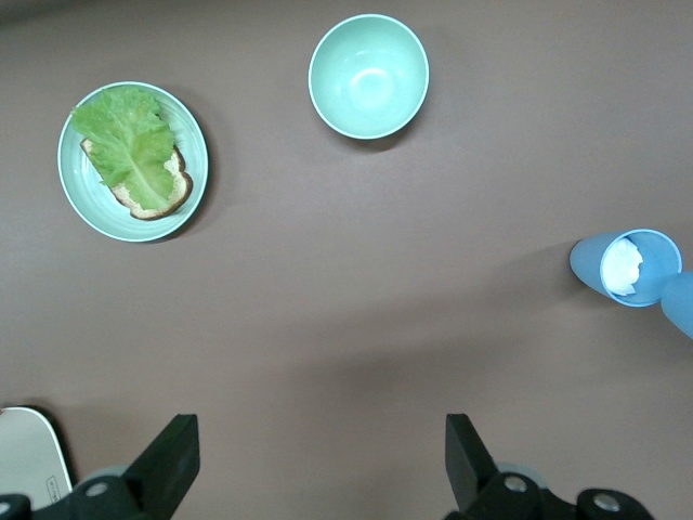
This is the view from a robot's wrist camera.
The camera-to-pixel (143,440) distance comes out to 60.2 centimetres.
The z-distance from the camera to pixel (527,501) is 9.8 centimetres.
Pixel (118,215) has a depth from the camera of 56.0 centimetres.
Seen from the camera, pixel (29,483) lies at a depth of 60.3 centimetres.
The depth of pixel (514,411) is 55.0 centimetres.
